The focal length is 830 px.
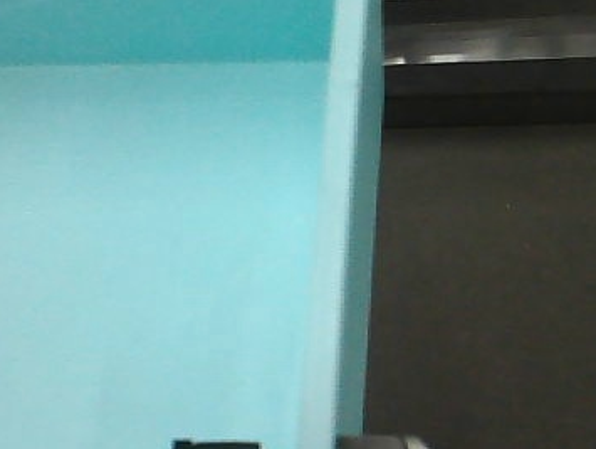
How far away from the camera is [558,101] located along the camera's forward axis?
33.18 inches

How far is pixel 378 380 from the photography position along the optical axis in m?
0.672

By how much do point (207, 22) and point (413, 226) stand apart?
0.577 m

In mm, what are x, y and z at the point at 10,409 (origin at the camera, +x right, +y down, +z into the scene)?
(-70, 45, 200)

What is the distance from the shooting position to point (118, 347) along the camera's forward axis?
0.659 ft

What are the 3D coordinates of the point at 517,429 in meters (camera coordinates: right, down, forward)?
(0.161, 0.151, 0.606)

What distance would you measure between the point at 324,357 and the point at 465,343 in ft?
1.944

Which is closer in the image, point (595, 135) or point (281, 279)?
point (281, 279)

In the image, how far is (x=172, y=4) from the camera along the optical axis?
0.229 m

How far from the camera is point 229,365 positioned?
0.656ft

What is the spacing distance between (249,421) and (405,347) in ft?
1.688

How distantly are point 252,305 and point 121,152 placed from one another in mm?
55

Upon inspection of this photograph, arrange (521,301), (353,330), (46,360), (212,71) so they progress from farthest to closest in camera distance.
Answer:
(521,301)
(212,71)
(46,360)
(353,330)

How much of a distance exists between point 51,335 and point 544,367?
0.514m

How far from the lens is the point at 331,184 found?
0.122 m

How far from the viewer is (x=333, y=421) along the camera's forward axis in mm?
105

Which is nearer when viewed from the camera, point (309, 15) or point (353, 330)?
point (353, 330)

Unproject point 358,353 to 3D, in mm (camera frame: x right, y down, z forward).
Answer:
(12, 25, 160)

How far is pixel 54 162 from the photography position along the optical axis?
8.78 inches

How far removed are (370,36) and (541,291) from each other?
59.6cm

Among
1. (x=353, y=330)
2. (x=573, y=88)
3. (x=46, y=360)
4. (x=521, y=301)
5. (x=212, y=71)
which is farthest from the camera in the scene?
(x=573, y=88)

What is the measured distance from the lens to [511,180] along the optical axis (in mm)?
815

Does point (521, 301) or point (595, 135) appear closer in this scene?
point (521, 301)
